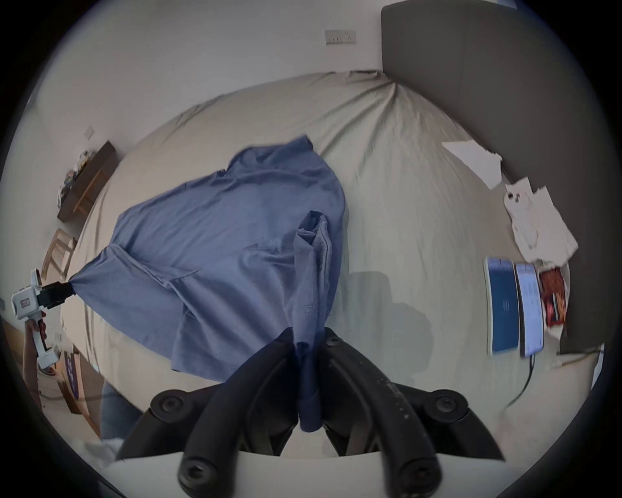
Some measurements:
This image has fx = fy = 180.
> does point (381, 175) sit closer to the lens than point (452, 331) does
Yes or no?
No.
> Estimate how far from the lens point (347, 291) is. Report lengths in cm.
About 21.5 centimeters.
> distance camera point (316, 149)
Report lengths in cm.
About 35.1 centimeters.
